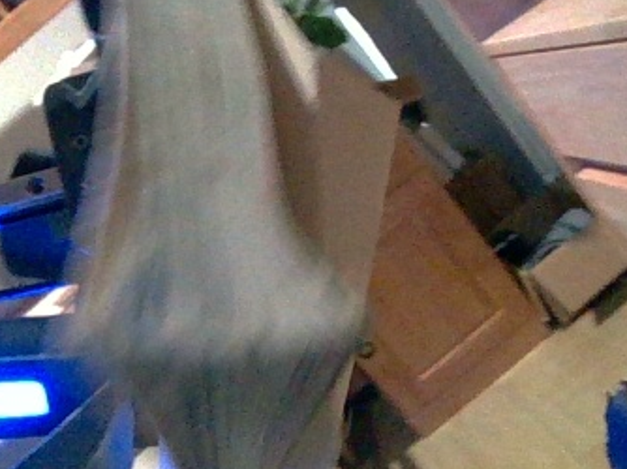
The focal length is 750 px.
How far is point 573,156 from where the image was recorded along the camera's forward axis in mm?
811

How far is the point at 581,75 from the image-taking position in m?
0.653

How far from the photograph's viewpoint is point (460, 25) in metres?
0.776

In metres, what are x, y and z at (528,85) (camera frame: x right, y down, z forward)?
(0.220, -0.153, 0.770)

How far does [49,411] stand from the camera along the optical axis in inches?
11.40

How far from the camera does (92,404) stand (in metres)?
0.093

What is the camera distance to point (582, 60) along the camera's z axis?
63.0cm

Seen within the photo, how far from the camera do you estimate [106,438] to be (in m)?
0.094

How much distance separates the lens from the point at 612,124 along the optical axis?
2.194ft

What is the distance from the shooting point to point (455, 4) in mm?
767
